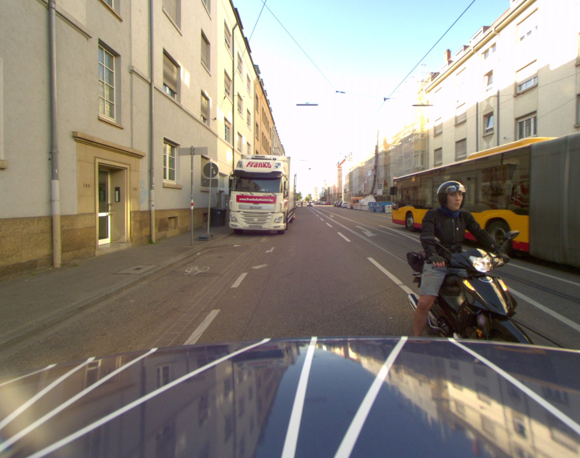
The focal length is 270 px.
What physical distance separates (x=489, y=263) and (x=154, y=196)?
10098 mm

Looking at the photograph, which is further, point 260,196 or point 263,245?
point 260,196

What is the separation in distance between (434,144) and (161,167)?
28.0 meters

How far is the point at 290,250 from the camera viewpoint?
9242 millimetres

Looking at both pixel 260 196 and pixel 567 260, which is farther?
pixel 260 196

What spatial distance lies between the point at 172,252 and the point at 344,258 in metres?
5.23

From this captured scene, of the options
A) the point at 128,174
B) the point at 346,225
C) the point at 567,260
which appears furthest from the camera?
the point at 346,225

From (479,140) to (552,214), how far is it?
1915 cm

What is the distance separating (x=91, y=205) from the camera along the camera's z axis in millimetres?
7118

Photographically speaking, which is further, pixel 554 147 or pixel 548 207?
pixel 548 207

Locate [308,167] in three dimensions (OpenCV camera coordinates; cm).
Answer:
(254, -778, 3309)

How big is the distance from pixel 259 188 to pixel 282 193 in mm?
1031

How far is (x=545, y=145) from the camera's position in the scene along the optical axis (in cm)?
526

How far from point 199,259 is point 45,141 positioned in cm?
426

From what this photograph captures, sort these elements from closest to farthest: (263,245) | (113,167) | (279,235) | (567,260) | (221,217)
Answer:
(567,260) < (113,167) < (263,245) < (279,235) < (221,217)

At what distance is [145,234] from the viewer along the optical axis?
31.1 feet

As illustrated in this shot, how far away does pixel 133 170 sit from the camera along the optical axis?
28.4 feet

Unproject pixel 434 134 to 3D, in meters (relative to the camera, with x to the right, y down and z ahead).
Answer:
(16.29, -10.57, 27.66)

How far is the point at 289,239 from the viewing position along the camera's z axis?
11876mm

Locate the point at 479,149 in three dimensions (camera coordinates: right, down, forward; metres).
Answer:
(15.89, -6.58, 20.25)

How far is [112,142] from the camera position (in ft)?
25.5

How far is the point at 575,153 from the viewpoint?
4509mm

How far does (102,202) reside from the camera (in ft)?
28.5
